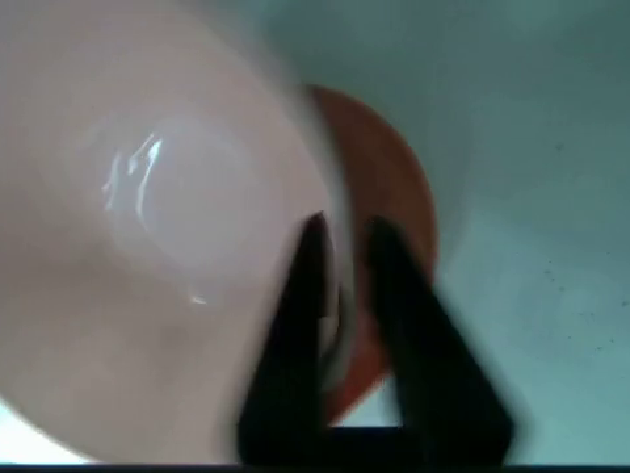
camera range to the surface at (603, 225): 0.15 m
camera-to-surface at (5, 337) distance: 0.16 m
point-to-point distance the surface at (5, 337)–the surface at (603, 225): 0.22 m
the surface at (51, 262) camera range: 0.17 m
